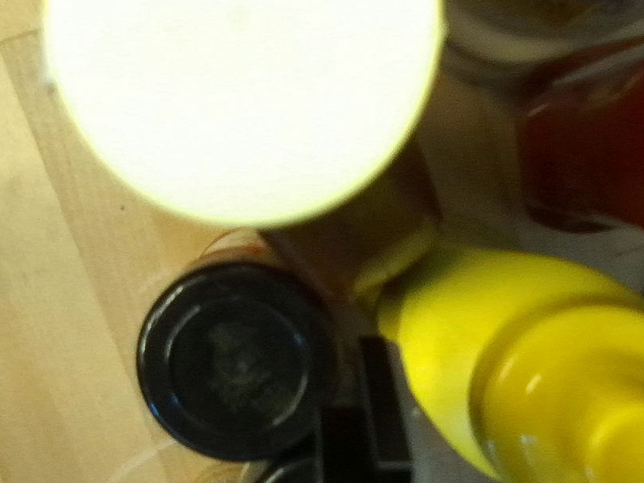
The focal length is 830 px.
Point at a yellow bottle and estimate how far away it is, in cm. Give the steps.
Location: (552, 373)
Endpoints: (459, 453), (641, 297)
Apparent span = sqrt((641 - 459)^2 + (453 - 297)^2) = 240 px
Real span: about 4.5 cm
Distance from the camera = focal length * real span / apparent span = 830 * 4.5 / 240 = 15.6 cm
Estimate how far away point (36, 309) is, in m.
0.282
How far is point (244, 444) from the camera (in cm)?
18.1
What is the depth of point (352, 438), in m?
0.147
